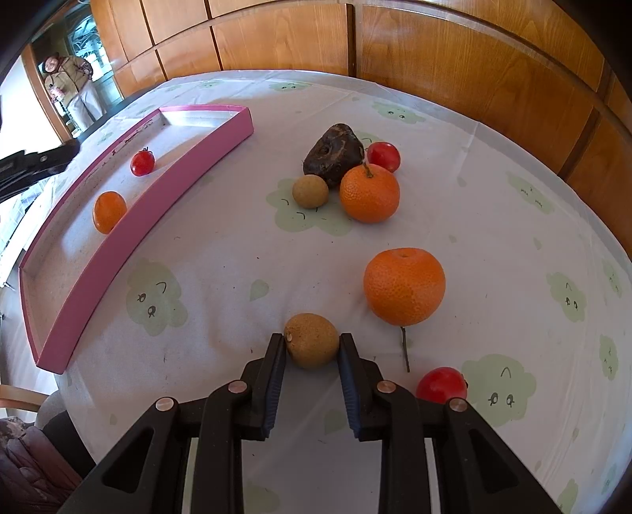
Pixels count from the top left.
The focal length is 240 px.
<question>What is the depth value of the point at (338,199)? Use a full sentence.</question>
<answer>Along the camera's viewing axis, the point at (338,199) is 16.9 cm out.</answer>
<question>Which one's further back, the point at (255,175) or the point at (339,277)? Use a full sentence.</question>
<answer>Out of the point at (255,175) and the point at (339,277), the one further from the camera is the point at (255,175).</answer>
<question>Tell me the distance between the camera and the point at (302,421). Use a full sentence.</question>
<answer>Seen from the camera, the point at (302,421) lies at a depth of 10.5 cm.</answer>
